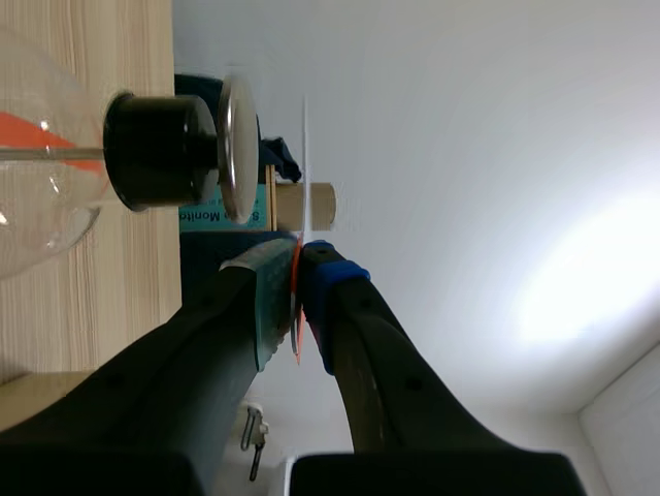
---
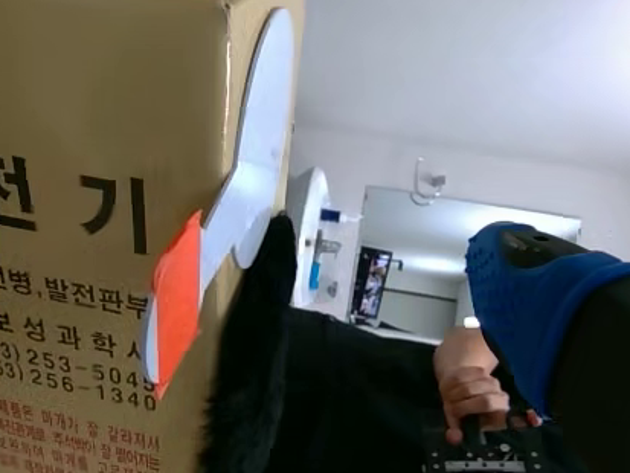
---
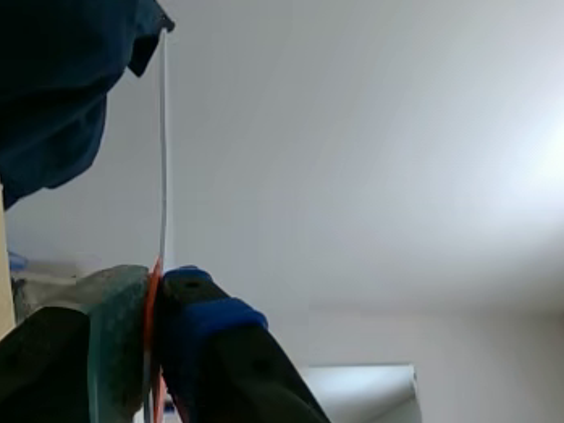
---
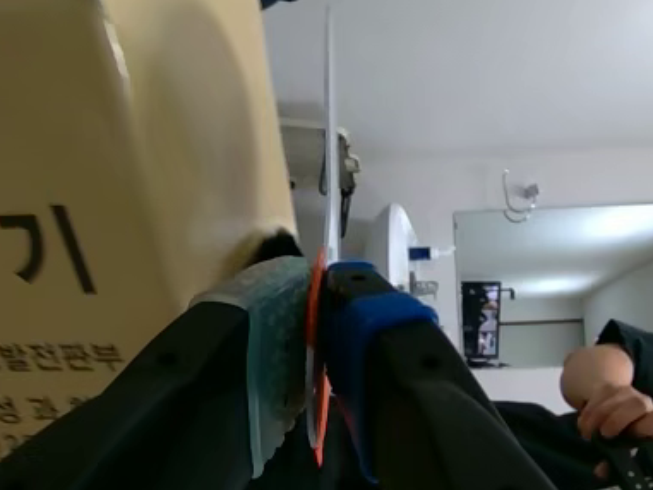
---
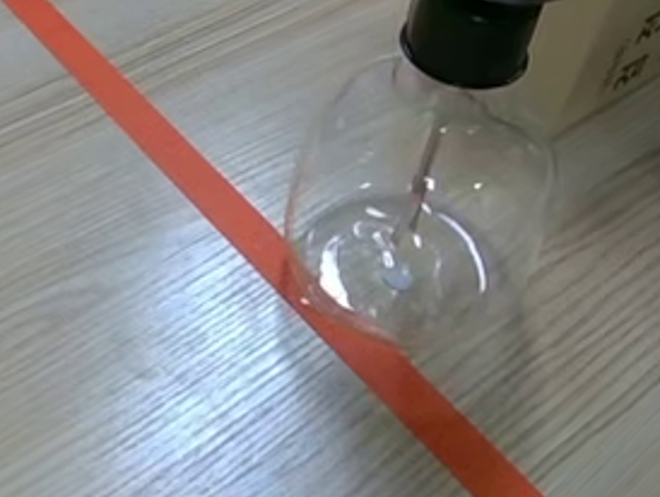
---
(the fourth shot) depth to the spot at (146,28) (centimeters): 12.5
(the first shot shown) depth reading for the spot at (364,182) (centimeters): 112.7
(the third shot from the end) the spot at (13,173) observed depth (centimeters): 58.3
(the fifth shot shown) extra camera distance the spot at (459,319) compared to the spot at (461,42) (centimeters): 8.4
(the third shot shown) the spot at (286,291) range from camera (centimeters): 230.0
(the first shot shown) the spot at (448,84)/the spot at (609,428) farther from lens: spot at (609,428)
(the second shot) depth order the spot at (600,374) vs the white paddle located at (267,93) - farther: white paddle located at (267,93)
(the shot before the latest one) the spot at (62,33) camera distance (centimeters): 11.3
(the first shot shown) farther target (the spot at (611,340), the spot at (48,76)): spot at (611,340)
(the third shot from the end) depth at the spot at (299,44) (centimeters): 125.3
